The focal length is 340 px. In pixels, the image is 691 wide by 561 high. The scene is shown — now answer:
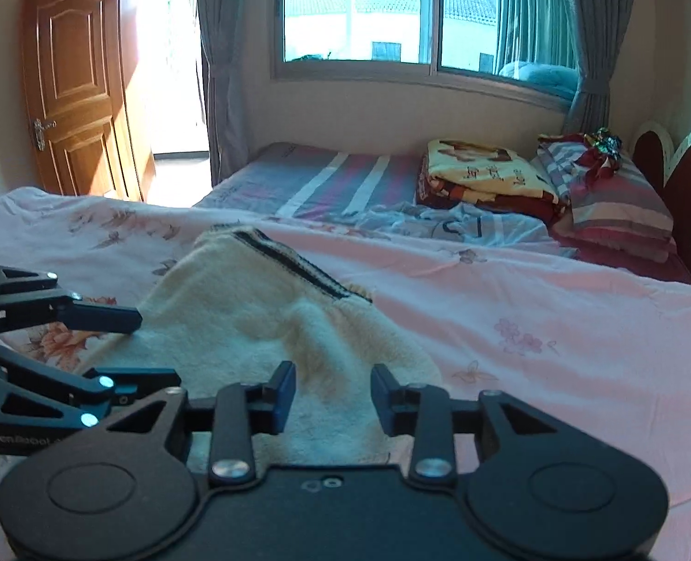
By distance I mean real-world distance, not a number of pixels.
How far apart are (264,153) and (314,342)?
1740 millimetres

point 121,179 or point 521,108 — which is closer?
point 521,108

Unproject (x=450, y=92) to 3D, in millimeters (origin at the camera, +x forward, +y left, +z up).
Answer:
(1500, -536, 956)

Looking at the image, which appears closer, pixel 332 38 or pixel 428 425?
pixel 428 425

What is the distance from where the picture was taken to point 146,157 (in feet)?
7.408

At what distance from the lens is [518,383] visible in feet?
0.743

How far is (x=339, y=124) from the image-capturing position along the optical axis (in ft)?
5.594

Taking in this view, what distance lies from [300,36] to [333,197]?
117.5cm

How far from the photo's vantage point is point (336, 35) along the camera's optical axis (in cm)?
156.9

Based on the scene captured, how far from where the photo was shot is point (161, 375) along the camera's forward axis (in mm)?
143

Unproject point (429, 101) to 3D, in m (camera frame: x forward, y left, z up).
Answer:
(1.550, -0.428, 0.911)

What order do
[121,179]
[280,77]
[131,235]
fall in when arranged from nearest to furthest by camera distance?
[131,235]
[280,77]
[121,179]

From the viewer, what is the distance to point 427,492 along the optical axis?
5.3 centimetres

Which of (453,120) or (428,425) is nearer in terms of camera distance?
(428,425)

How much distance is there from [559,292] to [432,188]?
88.9cm

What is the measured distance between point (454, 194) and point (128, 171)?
2288mm

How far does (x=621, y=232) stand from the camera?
88.8 cm

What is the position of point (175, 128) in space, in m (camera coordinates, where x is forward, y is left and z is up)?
(2.714, 1.573, 1.432)

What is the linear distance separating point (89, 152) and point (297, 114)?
1435 mm

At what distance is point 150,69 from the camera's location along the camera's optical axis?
204.7 cm

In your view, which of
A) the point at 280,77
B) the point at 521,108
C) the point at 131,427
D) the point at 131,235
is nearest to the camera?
the point at 131,427

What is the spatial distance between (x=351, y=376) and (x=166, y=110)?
331.3 centimetres

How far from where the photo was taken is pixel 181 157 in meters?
2.787
